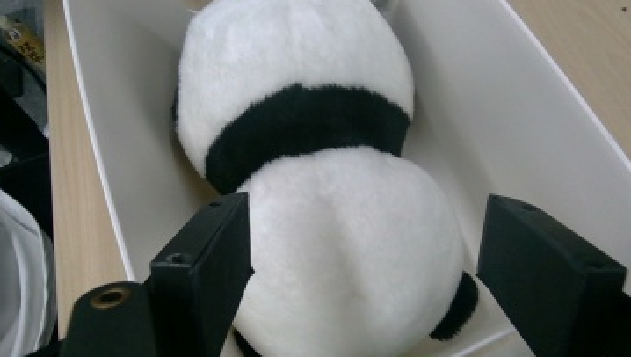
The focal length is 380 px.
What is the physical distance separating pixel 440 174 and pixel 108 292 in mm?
265

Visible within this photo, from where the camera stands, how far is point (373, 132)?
19.6 centimetres

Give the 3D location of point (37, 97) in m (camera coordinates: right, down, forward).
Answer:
(-0.848, -0.247, 1.199)

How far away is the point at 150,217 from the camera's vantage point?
7.46 inches

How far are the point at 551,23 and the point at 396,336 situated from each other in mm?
326

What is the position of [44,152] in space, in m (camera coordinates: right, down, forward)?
(-0.411, -0.040, 0.593)

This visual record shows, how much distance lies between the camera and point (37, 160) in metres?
0.516

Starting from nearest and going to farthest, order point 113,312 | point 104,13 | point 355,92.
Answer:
point 113,312 < point 355,92 < point 104,13

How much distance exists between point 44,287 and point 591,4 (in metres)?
0.579

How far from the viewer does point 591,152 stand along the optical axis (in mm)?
153

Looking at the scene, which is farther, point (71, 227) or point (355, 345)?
point (71, 227)

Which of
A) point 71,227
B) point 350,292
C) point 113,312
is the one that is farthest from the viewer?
point 71,227

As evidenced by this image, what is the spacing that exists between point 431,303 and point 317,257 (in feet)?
0.188

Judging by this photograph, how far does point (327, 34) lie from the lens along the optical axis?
7.64 inches

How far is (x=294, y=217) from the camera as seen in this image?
6.61 inches

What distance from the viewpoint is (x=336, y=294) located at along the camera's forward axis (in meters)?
0.162

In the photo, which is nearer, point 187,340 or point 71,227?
point 187,340

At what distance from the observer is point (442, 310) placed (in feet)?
0.585

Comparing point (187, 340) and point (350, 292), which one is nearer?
point (187, 340)

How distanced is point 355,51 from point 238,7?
0.067 m

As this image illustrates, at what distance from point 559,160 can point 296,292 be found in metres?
0.136

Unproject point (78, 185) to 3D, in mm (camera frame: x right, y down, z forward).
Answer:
(-194, 6, 319)

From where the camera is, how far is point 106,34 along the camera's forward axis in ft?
0.738
